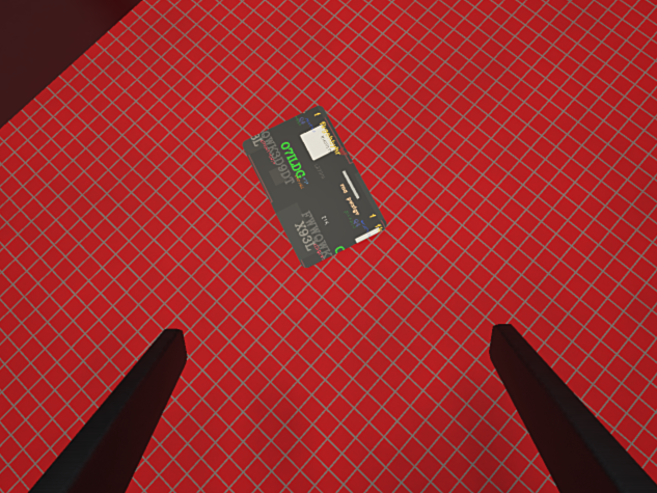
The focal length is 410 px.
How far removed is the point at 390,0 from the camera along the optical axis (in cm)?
26.1

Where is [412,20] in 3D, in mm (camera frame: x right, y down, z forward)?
(53, -142, 258)

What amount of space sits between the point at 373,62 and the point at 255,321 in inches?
6.73

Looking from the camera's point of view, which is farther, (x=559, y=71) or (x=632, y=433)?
(x=559, y=71)

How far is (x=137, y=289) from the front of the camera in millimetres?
232

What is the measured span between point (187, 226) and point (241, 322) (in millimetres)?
64

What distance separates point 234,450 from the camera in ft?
0.705

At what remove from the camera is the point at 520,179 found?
0.237 metres

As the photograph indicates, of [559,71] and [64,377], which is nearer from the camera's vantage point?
[64,377]

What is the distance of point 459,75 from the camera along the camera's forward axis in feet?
0.821

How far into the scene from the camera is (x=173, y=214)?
24.0 cm

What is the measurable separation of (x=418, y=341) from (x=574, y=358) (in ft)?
0.269

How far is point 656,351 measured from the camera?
21.7 centimetres

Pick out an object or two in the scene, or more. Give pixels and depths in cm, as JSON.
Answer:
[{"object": "card", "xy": [313, 186], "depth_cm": 23.9}]

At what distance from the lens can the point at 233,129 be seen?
0.248m

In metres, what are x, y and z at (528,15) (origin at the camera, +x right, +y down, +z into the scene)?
(0.125, -0.144, 0.256)

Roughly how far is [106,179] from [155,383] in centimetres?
17.8
